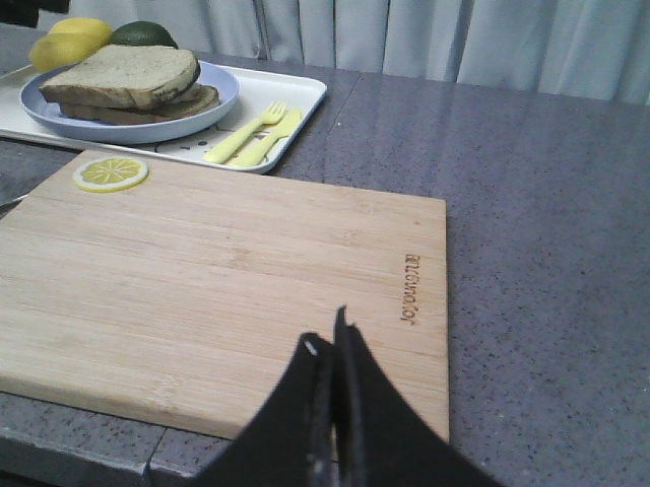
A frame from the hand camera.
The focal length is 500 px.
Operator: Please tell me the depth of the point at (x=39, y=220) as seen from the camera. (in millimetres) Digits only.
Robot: 372
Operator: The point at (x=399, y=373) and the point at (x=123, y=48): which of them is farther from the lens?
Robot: point at (x=123, y=48)
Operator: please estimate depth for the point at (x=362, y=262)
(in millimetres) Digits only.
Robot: 350
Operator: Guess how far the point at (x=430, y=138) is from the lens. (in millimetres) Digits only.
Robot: 572
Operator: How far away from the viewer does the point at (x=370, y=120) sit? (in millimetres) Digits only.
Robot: 607
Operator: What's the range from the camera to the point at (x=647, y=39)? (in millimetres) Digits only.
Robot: 649
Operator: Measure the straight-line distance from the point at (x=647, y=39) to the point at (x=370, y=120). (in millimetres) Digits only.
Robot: 381
